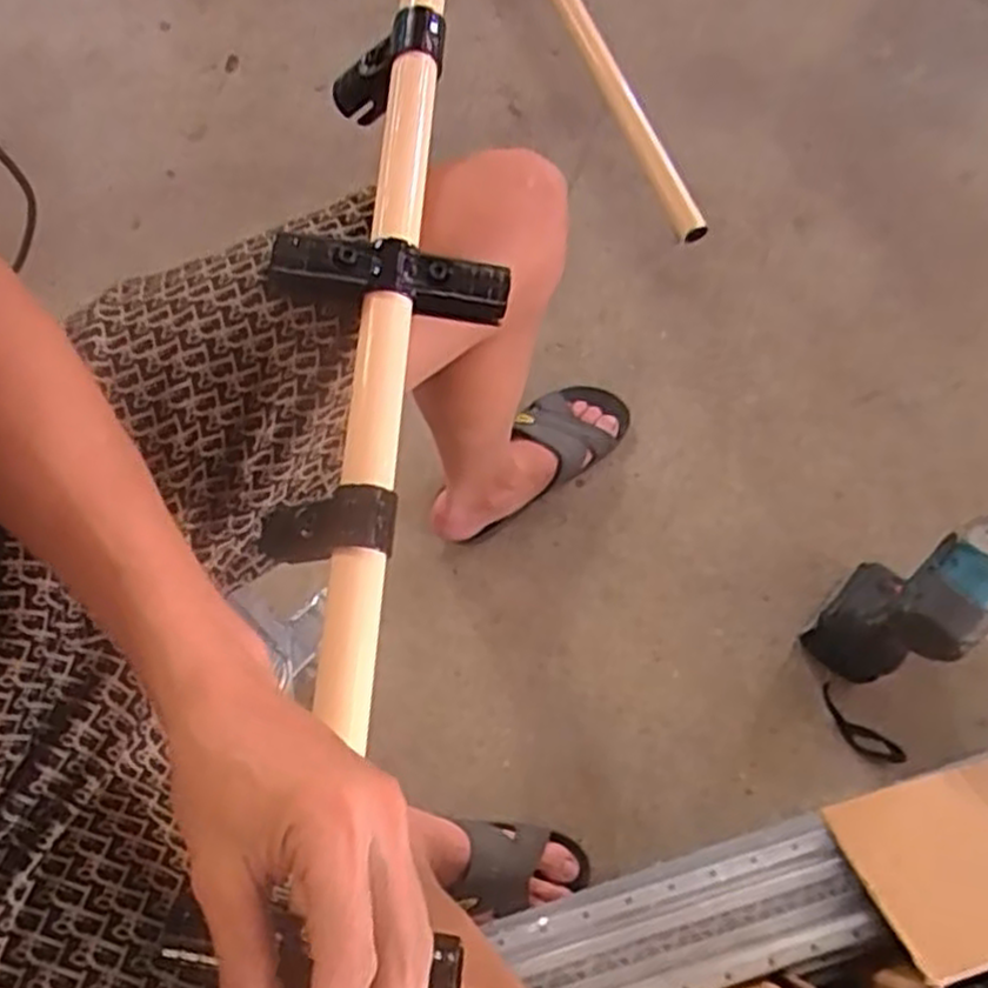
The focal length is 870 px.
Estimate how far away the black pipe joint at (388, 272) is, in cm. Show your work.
Opposite edges: (270, 255), (509, 295)
Real size ≈ 13.4 cm
Size in the image = √((509 - 270)² + (295 - 255)²) = 242 px
Distance from the camera = focal length · real size / size in the image = 870 · 13.4 / 242 = 48.2 cm
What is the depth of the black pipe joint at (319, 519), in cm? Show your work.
Opposite edges: (261, 525), (396, 517)
Real size ≈ 7.1 cm
Size in the image = √((396 - 261)² + (525 - 517)²) = 135 px
Distance from the camera = focal length · real size / size in the image = 870 · 7.1 / 135 = 45.8 cm
